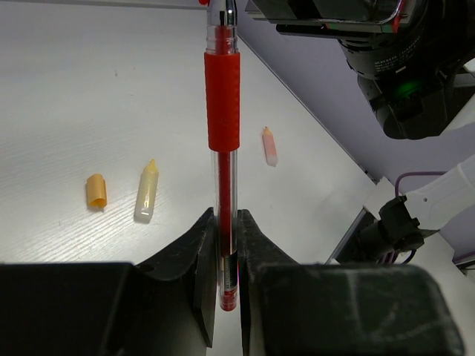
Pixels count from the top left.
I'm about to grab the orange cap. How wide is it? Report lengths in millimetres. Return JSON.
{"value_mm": 27}
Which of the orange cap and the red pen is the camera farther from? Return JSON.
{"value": "orange cap"}
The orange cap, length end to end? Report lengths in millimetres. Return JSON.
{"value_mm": 48}
